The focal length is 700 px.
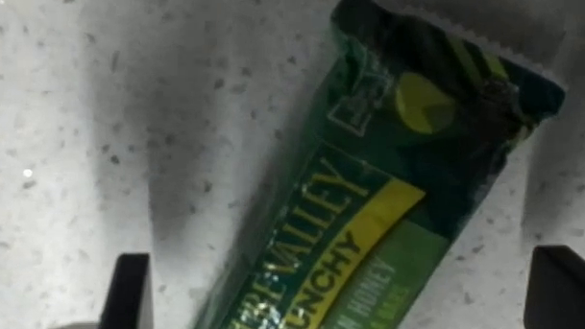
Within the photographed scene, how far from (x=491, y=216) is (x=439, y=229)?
3.4 centimetres

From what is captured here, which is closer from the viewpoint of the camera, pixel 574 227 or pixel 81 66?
pixel 81 66

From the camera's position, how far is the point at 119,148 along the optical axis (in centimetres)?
16.7

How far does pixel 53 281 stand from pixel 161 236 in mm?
31

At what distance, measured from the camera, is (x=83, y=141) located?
0.544 feet

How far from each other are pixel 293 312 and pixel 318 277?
0.033 feet

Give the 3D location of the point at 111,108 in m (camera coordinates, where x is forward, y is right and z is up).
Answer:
(0.164, -0.043, 0.013)

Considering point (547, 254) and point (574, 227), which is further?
point (574, 227)

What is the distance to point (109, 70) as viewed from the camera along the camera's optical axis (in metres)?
0.16

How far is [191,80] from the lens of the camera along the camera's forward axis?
0.541ft

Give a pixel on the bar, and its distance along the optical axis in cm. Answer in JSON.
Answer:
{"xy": [356, 215], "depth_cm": 15.3}

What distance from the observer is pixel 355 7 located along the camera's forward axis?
156 millimetres

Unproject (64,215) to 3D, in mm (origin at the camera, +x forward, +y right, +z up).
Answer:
(170, -57, -13)

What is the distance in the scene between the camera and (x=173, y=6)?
0.524 ft

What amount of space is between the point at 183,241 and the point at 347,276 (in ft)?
0.15

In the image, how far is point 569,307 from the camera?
147 millimetres

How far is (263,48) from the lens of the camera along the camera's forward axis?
16.5 centimetres
